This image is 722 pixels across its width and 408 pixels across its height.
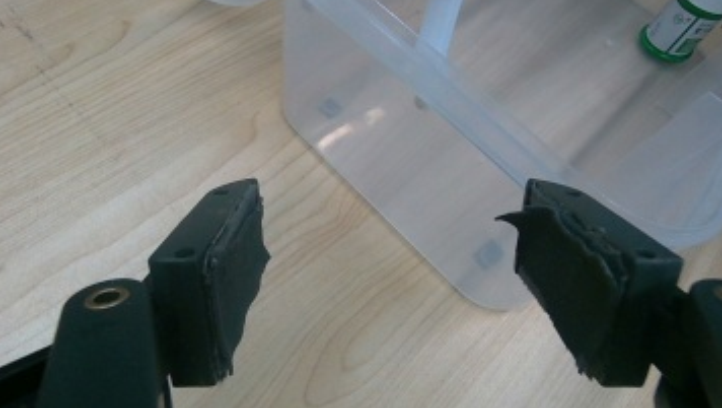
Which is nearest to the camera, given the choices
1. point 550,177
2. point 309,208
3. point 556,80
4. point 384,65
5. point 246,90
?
point 550,177

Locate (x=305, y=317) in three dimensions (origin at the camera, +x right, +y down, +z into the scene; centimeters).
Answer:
(-2.5, 5.1, 19.8)

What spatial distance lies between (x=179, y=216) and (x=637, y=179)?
264 mm

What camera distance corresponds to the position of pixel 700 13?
29.7cm

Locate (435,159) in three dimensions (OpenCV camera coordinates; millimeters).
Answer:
(29, -18, 175)

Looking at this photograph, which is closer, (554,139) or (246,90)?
(246,90)

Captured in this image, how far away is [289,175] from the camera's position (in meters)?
0.230

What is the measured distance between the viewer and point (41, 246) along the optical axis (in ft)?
0.626

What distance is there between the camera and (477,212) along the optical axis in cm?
17.7

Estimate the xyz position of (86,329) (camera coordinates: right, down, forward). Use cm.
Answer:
(-4.0, 1.8, 6.2)

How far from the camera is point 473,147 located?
0.156m

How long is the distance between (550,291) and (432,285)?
0.127m

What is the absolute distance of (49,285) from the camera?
184mm

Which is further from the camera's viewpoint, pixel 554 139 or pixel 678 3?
pixel 678 3

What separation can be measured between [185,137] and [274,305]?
0.102 metres

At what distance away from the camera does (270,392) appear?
18.0cm

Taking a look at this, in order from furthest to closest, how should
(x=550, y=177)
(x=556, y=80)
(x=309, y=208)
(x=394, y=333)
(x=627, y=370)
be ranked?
(x=556, y=80)
(x=309, y=208)
(x=394, y=333)
(x=550, y=177)
(x=627, y=370)

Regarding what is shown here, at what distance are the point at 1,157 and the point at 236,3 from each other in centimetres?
14.4

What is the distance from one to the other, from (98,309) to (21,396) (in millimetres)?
15

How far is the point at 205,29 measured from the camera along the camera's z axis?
0.874 feet

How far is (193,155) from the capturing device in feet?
0.740

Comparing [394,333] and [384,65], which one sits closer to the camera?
[384,65]

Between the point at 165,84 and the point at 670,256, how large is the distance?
0.803ft
